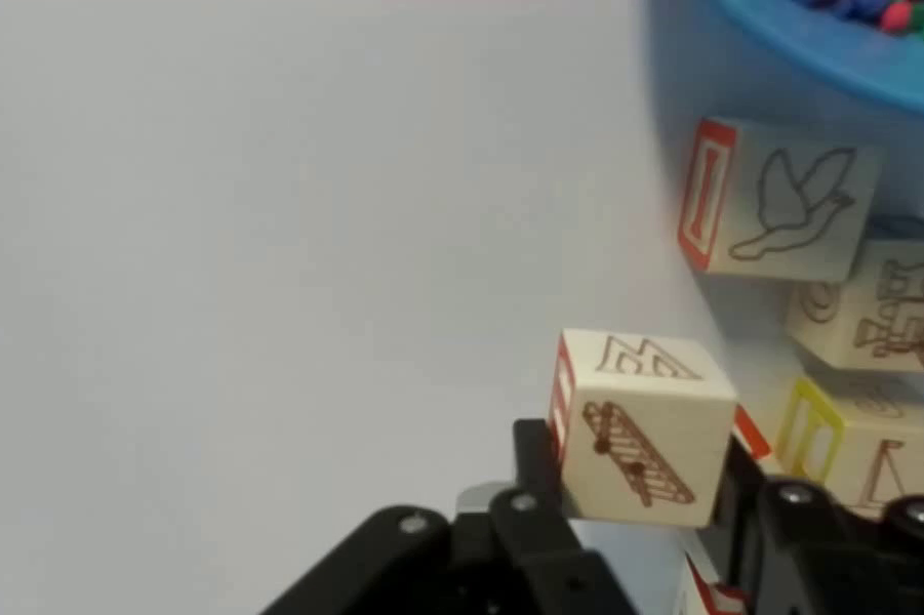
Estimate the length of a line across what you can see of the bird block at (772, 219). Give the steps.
True span ≈ 2.9 cm
Opposite edges: (760, 277), (791, 133)
Span in the image = √((791 − 760)² + (277 − 133)²) = 147 px
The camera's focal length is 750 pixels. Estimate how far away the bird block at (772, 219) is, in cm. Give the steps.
Distance from the camera = focal length × true span ÷ span in the image = 750 × 2.9 ÷ 147 = 14.8 cm
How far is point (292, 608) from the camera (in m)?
0.099
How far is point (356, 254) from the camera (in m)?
0.187
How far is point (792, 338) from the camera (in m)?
0.196
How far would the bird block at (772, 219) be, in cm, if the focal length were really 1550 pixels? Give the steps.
Distance from the camera = focal length × true span ÷ span in the image = 1550 × 2.9 ÷ 147 = 30.6 cm
